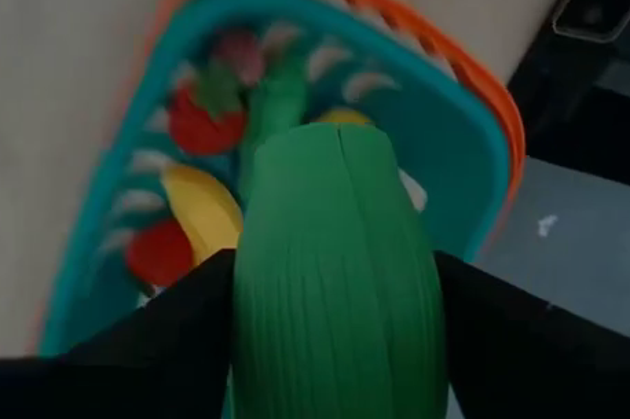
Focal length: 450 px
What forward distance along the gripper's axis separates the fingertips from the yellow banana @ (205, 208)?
12.9 centimetres
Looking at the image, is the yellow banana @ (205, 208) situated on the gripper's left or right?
left
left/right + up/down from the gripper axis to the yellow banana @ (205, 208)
5.7 centimetres to the left, 3.2 centimetres down
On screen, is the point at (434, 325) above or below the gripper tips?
below
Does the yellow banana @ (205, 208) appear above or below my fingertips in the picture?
above
